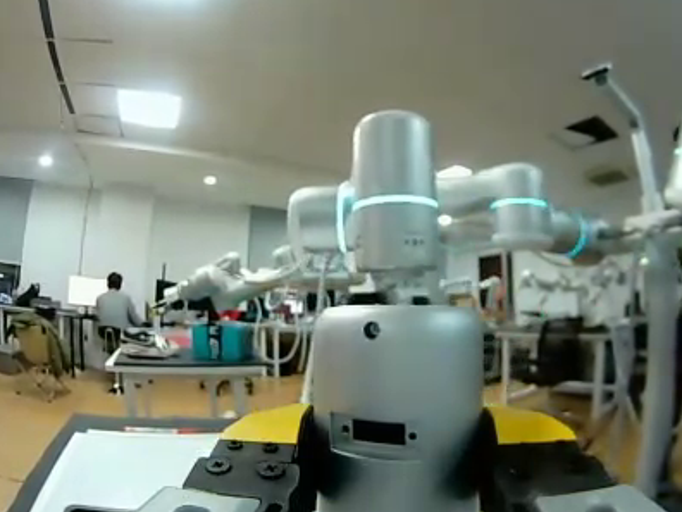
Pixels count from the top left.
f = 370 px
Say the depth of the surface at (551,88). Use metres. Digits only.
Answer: 2.23
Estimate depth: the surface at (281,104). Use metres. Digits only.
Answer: 2.89
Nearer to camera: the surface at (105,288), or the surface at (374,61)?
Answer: surface at (374,61)
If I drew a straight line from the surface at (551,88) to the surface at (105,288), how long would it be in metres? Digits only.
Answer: 5.14
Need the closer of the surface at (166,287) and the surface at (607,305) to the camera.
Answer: surface at (607,305)
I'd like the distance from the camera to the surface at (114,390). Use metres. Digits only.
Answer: 3.19
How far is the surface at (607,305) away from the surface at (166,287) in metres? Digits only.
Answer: 4.82
